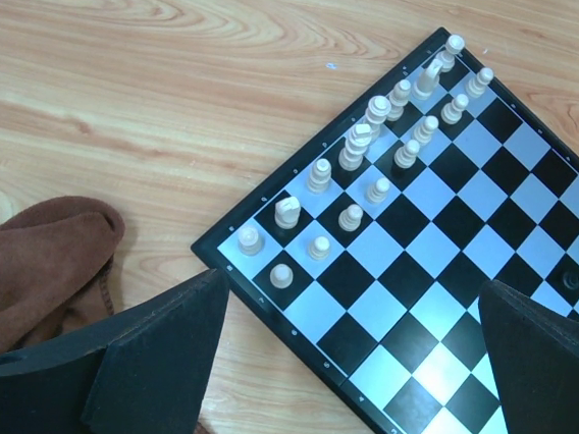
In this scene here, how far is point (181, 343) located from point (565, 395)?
0.090m

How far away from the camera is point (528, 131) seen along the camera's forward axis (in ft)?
1.146

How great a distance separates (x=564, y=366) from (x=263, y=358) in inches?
10.04

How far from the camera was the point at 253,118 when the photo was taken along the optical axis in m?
0.359

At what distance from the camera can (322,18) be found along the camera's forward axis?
0.386 m

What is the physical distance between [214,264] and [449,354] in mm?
179

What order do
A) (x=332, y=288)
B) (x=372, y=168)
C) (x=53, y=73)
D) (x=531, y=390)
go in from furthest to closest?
1. (x=53, y=73)
2. (x=372, y=168)
3. (x=332, y=288)
4. (x=531, y=390)

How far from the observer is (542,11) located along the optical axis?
400mm

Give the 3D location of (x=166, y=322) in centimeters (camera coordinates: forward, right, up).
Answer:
(10.8, -2.8, -2.5)

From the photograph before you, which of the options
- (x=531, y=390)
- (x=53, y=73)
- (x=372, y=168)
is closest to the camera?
(x=531, y=390)

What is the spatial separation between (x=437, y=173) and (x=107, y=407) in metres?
0.301

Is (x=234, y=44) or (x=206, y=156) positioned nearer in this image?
(x=206, y=156)

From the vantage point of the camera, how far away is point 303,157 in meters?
0.338

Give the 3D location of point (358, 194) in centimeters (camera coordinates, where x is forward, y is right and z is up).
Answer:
(33.0, 5.3, 1.7)

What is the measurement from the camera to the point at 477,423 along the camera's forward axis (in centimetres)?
29.0

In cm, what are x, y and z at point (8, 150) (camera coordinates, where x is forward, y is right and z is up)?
(34.6, -19.9, 4.7)

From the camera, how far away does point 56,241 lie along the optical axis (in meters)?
0.296

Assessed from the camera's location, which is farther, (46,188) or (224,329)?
(46,188)

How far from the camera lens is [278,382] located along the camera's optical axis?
31.0 centimetres

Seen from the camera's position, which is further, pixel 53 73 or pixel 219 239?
pixel 53 73

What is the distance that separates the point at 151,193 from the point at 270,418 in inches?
7.21

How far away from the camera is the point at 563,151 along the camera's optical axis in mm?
346

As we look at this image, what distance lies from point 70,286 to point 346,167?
19.8 centimetres
